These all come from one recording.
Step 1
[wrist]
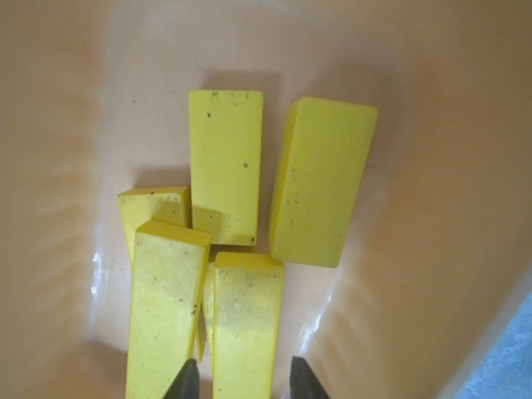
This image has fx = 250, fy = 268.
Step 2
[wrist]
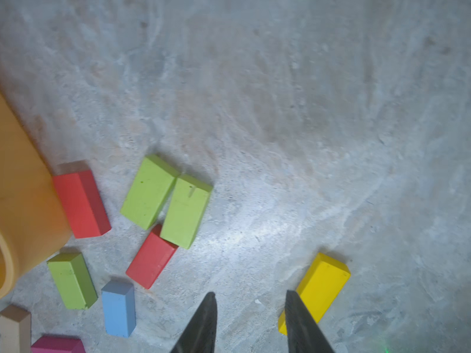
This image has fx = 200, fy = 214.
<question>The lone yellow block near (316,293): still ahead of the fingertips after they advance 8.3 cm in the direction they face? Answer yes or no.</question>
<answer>No.</answer>
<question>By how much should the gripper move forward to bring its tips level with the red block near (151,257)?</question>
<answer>8 cm.</answer>
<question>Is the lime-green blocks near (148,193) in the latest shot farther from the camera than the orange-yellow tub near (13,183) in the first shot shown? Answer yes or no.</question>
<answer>Yes.</answer>
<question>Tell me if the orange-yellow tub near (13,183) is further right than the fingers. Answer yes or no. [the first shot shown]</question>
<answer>No.</answer>
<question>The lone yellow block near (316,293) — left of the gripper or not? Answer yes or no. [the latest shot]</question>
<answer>No.</answer>
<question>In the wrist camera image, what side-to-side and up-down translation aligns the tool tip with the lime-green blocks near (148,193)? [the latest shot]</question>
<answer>9 cm to the left and 0 cm up.</answer>
